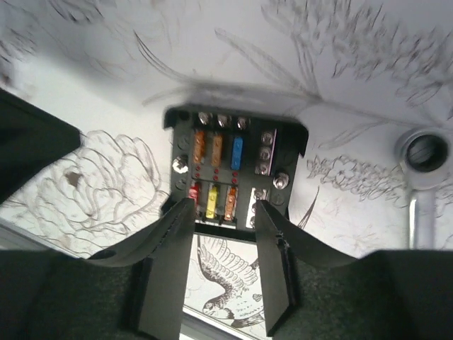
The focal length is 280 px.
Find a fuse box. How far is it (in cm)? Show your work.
Position in the image: (235, 159)
Opposite edges: (172, 165), (293, 180)
Apparent size = √((293 - 172)² + (180 - 165)²) = 122 px
True size ≈ 8.1 cm
Depth = focal length · true size / apparent size = 280 · 8.1 / 122 = 18.6 cm
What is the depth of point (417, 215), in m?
0.196
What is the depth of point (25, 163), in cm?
13.8
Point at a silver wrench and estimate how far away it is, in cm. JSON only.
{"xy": [422, 149], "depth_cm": 18.7}
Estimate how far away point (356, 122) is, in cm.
18.8
